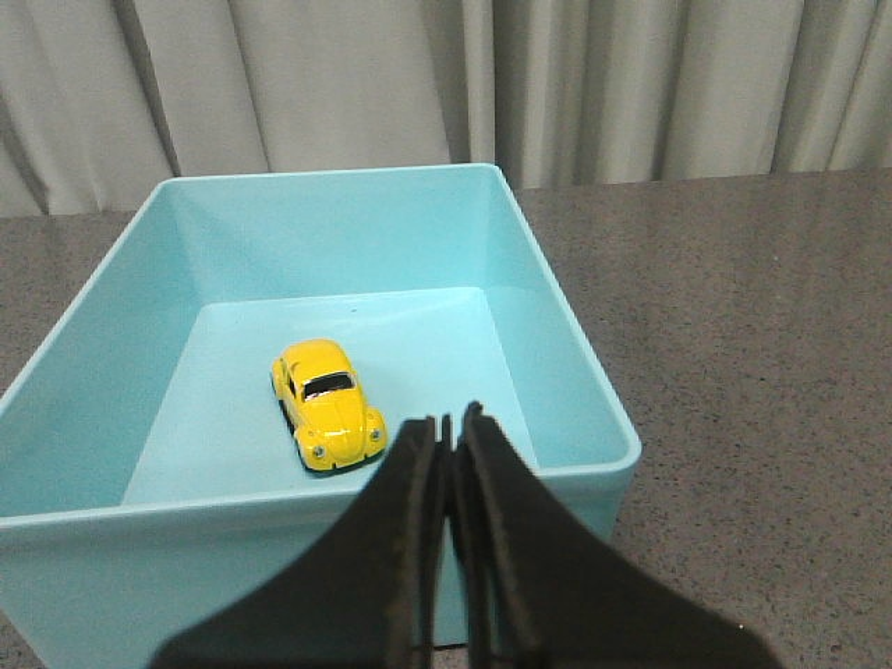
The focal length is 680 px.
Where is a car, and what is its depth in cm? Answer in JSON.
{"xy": [339, 431], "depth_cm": 36.4}
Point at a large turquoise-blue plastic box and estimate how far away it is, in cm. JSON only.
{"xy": [172, 505], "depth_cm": 22.1}
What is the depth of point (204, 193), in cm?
48.5
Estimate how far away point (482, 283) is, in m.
0.537
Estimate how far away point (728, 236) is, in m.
0.624
